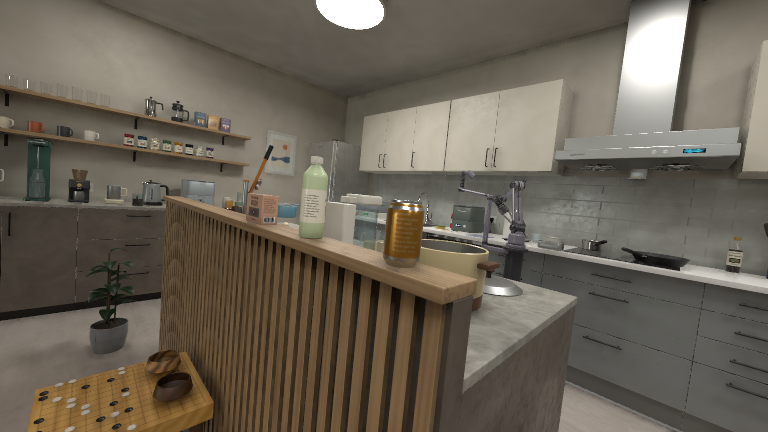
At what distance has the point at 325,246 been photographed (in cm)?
63.7

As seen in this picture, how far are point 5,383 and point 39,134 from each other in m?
1.927

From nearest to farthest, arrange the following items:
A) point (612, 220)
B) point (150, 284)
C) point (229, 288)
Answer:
point (229, 288) → point (612, 220) → point (150, 284)

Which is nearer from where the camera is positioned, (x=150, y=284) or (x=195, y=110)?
(x=150, y=284)

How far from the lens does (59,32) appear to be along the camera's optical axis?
254.2cm

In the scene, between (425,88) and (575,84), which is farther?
(425,88)

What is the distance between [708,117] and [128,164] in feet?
15.823

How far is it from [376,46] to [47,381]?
3.468 metres

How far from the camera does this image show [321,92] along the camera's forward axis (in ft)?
14.384

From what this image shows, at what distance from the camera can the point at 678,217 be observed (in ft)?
6.780

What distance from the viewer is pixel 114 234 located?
2514 mm

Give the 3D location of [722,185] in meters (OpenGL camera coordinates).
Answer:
(2.206, 0.199, -1.928)

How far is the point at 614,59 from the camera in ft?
7.689

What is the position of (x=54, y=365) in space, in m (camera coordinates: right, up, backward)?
(-1.937, -0.879, -1.738)

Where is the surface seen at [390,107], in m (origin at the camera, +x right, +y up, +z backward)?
(0.089, 1.490, -4.062)

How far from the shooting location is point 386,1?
2.324 metres

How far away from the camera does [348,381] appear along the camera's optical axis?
23.13 inches

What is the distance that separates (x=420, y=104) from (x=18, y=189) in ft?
12.806

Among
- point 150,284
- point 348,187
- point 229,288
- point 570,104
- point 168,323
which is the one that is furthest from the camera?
point 348,187

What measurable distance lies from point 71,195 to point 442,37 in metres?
3.534

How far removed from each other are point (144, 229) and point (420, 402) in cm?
312.1

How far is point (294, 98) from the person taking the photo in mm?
4099
